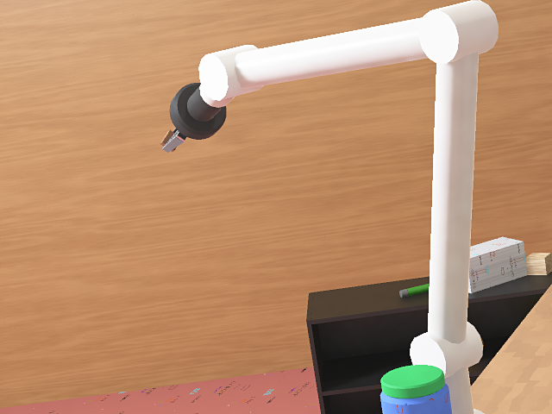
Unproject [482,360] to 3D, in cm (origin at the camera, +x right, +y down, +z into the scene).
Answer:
(40.8, 30.4, 283.1)

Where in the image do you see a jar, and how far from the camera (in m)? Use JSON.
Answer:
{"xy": [415, 391], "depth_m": 1.606}

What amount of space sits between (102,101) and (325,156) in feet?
2.439

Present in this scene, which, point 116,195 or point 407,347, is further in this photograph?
point 116,195

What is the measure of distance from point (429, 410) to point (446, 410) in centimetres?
2.5

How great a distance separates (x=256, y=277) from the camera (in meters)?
4.735

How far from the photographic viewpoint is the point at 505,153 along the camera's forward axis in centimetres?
460.3

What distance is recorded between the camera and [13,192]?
4711mm

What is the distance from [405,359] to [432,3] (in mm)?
1871

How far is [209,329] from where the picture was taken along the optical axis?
478.4 centimetres

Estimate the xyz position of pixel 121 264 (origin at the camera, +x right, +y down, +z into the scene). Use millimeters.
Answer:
(-513, 190, 4748)

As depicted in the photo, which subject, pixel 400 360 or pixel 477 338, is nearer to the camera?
pixel 477 338

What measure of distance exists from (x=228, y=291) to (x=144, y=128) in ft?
2.002

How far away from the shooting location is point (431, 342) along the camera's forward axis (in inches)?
68.01

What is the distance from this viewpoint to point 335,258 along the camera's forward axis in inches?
185.36

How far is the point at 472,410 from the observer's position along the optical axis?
176.6 centimetres

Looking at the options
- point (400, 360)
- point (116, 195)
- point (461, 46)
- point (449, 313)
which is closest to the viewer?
point (461, 46)

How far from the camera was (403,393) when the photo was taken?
161.0 cm
